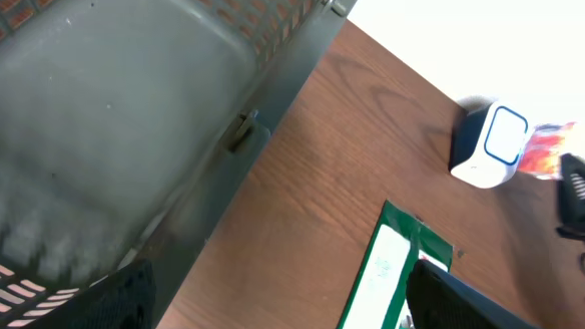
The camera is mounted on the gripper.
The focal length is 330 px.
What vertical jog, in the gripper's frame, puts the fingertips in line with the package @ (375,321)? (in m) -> down: 0.301
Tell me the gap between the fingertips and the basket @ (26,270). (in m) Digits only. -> 0.312
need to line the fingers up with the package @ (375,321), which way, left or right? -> right
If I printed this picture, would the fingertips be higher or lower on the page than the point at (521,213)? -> lower
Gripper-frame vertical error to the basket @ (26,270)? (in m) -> down: 0.147
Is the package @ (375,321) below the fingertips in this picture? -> yes
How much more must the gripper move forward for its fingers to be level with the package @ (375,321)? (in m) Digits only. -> 0.218
